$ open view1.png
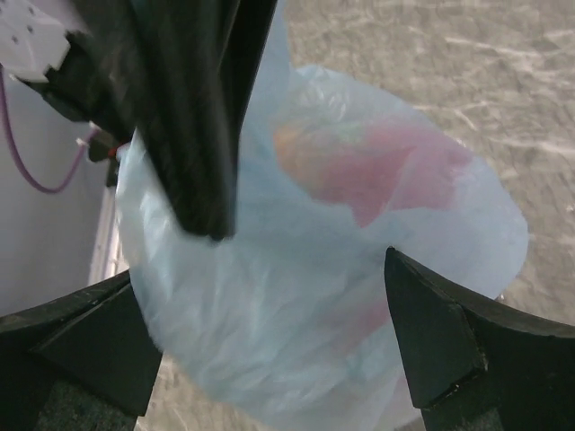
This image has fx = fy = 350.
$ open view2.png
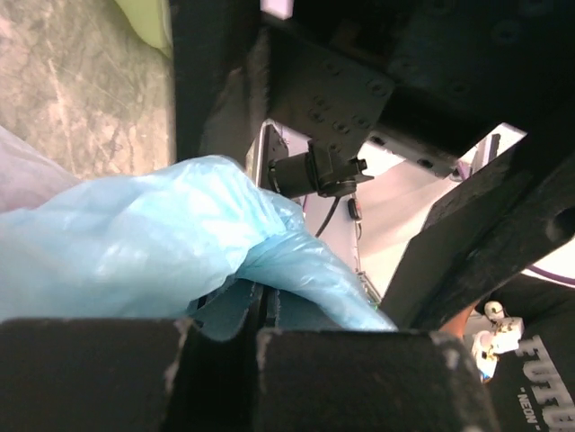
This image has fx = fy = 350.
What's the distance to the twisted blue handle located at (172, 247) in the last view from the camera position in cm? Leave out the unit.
8.3
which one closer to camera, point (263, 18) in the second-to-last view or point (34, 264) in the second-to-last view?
point (263, 18) in the second-to-last view
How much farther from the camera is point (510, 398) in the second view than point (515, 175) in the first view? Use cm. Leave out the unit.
53.8
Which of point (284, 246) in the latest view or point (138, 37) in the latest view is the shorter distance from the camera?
point (284, 246) in the latest view
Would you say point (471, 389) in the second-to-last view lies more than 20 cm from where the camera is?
nope
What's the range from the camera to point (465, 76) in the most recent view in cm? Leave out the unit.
8.6
